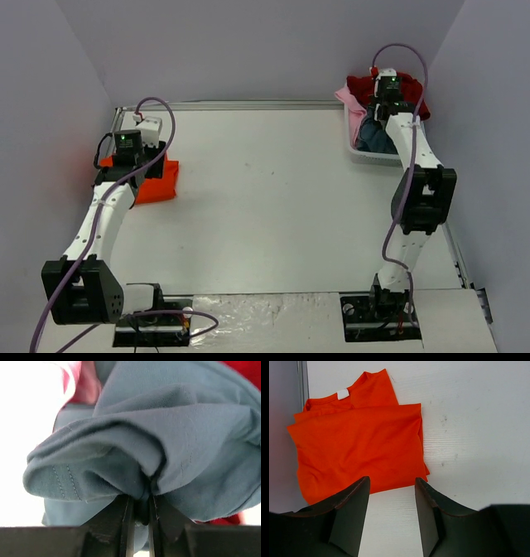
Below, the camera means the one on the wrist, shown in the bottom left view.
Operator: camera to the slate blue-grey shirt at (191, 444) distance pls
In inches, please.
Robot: 4.3 inches
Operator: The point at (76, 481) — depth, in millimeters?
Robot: 113 millimeters
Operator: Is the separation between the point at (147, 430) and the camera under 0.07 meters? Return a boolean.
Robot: false
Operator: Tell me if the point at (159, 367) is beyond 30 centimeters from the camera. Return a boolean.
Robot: false
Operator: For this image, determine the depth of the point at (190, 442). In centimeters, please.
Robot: 10.8 centimeters
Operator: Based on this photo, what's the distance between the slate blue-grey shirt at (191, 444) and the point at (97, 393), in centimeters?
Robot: 14.8 centimeters
